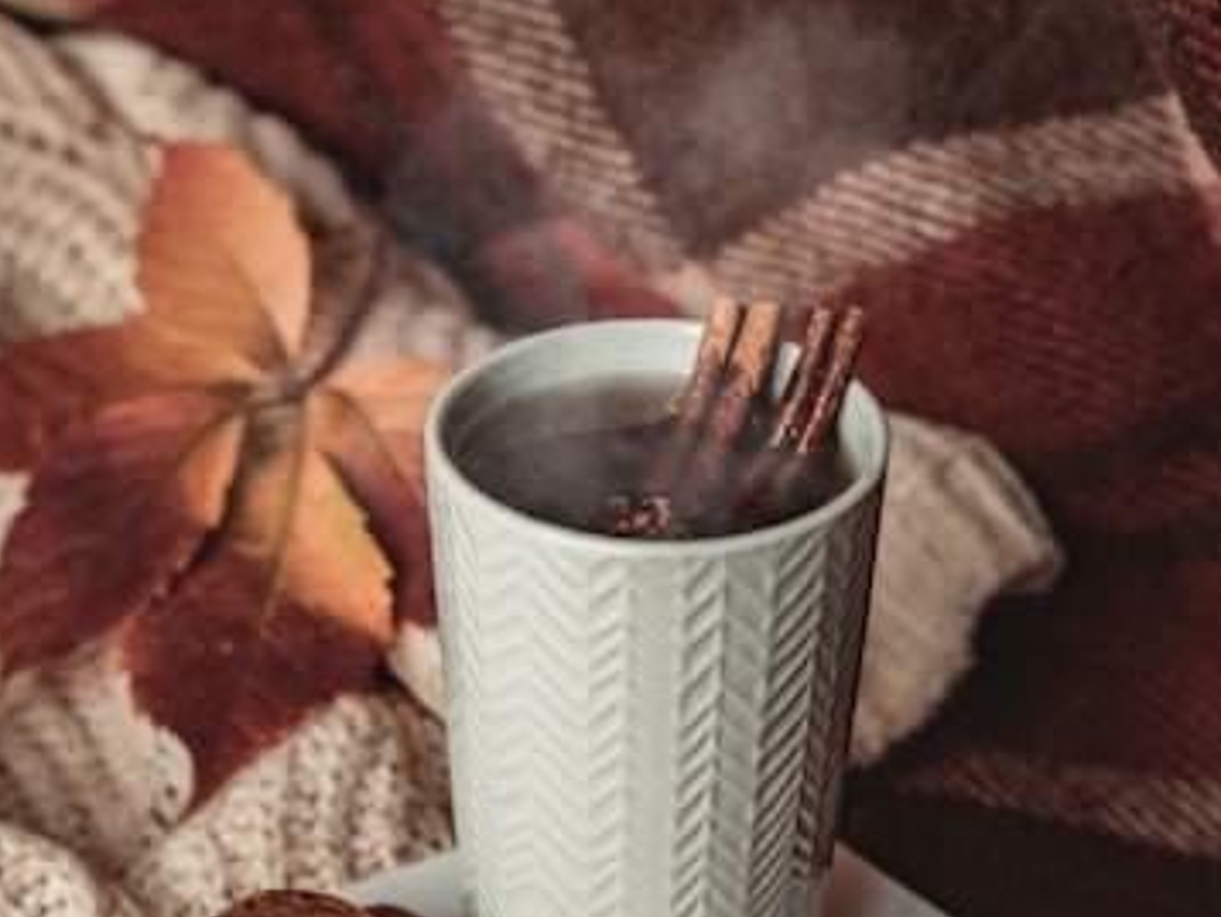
the white ceramic mug/the red leaf @ x=210, y=480 closer to camera = the white ceramic mug
the red leaf @ x=210, y=480 ↔ the cinnamon stick @ x=743, y=425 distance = 17.7 cm
